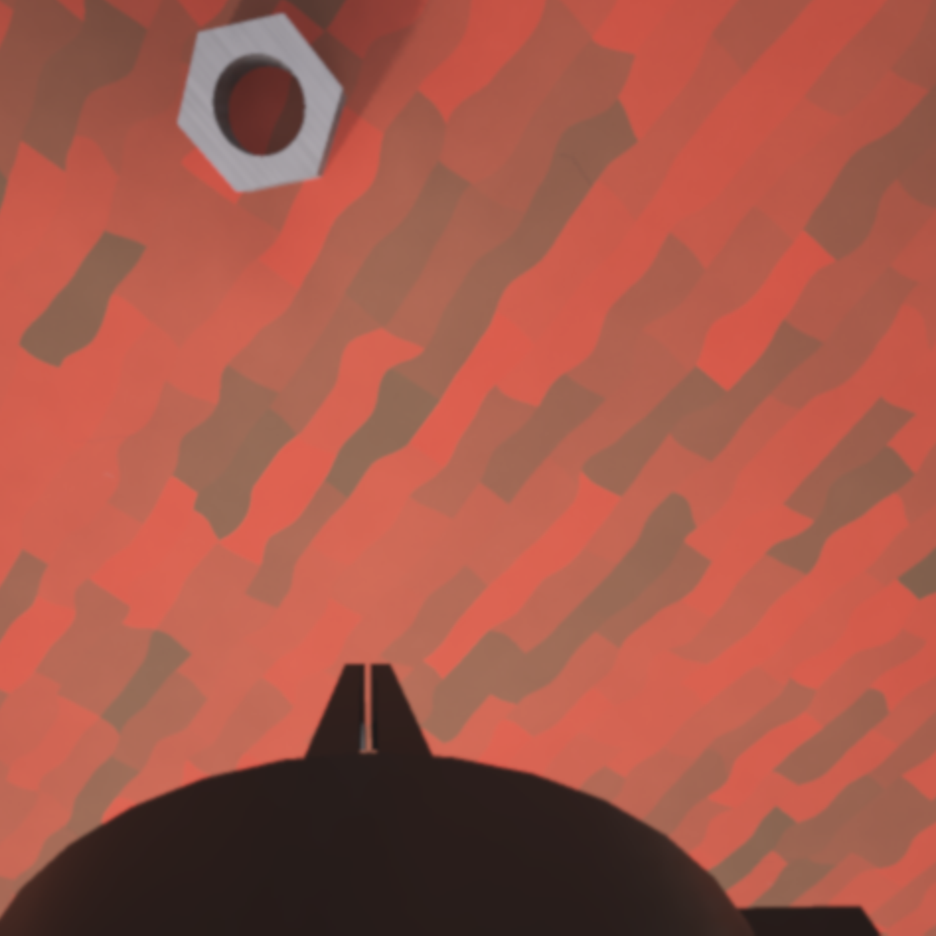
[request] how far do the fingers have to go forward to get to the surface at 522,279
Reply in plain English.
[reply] I'd say 76 millimetres.
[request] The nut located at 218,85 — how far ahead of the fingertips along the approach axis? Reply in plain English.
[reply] 62 millimetres.
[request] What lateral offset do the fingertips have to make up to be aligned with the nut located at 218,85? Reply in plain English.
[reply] Roughly 32 millimetres left.
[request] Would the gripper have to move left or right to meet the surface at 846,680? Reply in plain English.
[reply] Right, judging by the image.
